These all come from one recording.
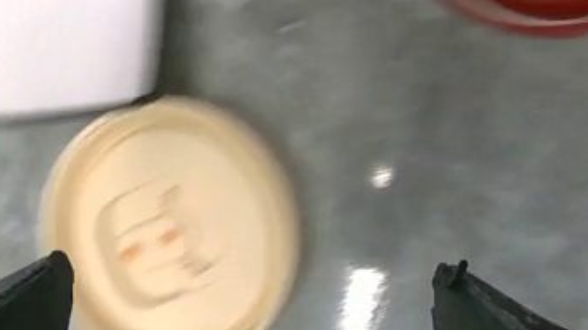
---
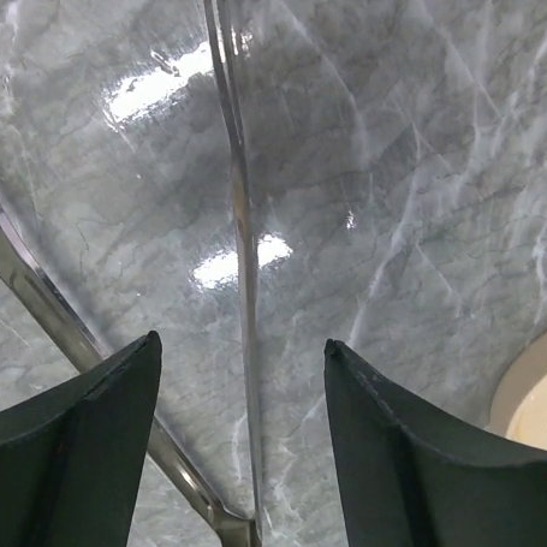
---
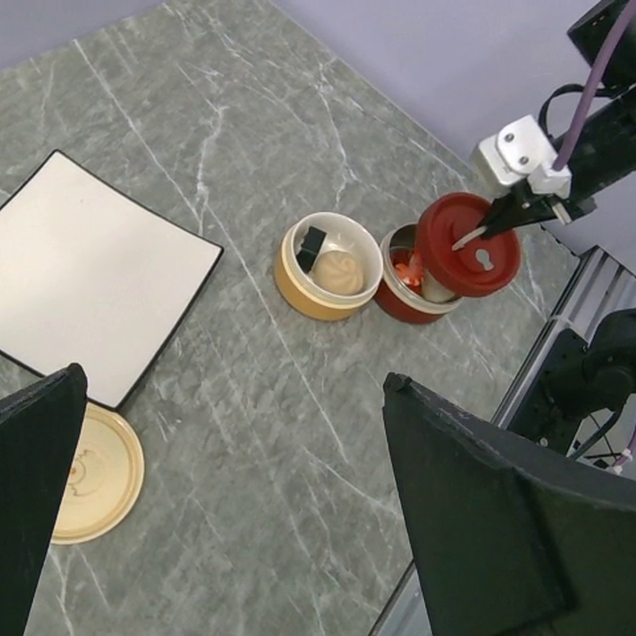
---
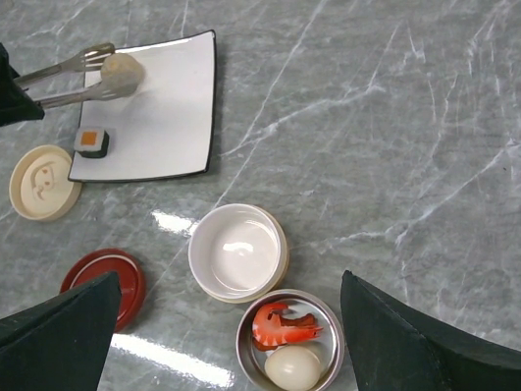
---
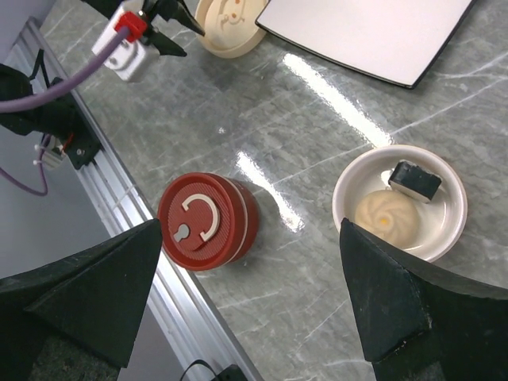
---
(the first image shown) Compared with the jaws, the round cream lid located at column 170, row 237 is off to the left.
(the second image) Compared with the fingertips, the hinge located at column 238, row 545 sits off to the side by 0.5cm to the left.
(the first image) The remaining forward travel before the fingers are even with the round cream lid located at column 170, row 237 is 9.4cm.
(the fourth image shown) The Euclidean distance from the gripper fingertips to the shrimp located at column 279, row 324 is 28.9cm.
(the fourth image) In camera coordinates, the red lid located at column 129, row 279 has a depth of 50.8cm.
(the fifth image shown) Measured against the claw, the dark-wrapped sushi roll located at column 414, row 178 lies right.
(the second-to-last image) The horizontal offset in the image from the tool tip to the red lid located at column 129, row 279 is 14.4cm to the left.
